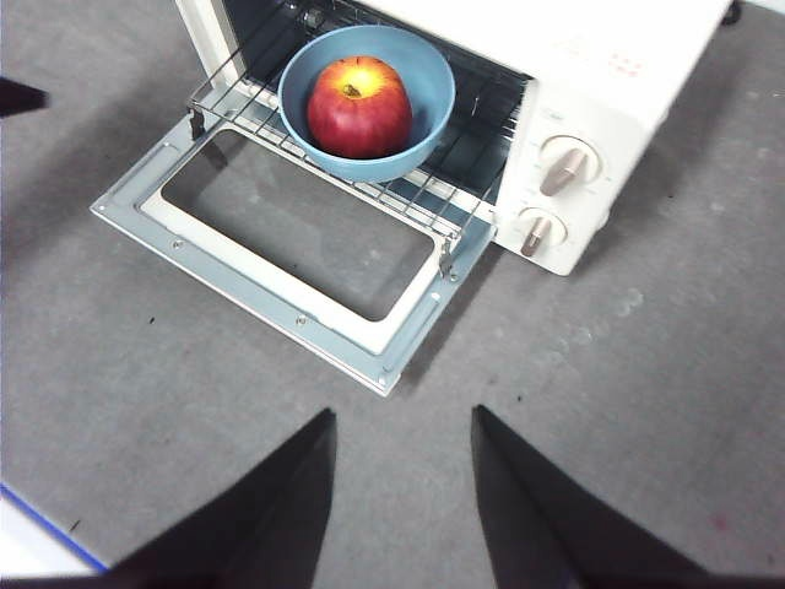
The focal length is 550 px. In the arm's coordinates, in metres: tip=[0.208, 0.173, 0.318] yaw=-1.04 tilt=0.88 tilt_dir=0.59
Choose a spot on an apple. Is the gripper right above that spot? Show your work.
Apple: at (358, 103)
Going straight down, the gripper lands at: (428, 545)
Gap right in the image ~ -0.040 m
Gap up in the image ~ 0.248 m
Image right, in the arm's axes = (cos(yaw), sin(yaw)) = (cos(-1.04), sin(-1.04)) = (0.506, -0.862)
Image up, in the arm's axes = (-sin(yaw), cos(yaw)) = (0.862, 0.506)
Move = gap right * image right + gap up * image up = -0.040 * (0.506, -0.862) + 0.248 * (0.862, 0.506) = (0.194, 0.160) m
Goal = tip + move = (0.208, 0.173) + (0.194, 0.160) = (0.402, 0.333) m
Length of the move = sqrt(0.194**2 + 0.160**2) = 0.251 m
Lined up (within 0.02 m)? 0.251 >= 0.02, so no
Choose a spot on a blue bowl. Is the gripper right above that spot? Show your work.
Blue bowl: at (421, 66)
Going straight down, the gripper lands at: (428, 545)
Gap right in the image ~ 0.001 m
Gap up in the image ~ 0.298 m
Image right, in the arm's axes = (cos(yaw), sin(yaw)) = (cos(-1.04), sin(-1.04)) = (0.506, -0.862)
Image up, in the arm's axes = (-sin(yaw), cos(yaw)) = (0.862, 0.506)
Move = gap right * image right + gap up * image up = 0.001 * (0.506, -0.862) + 0.298 * (0.862, 0.506) = (0.257, 0.150) m
Goal = tip + move = (0.208, 0.173) + (0.257, 0.150) = (0.465, 0.323) m
Length of the move = sqrt(0.257**2 + 0.150**2) = 0.298 m
Lined up (within 0.02 m)? 0.298 >= 0.02, so no
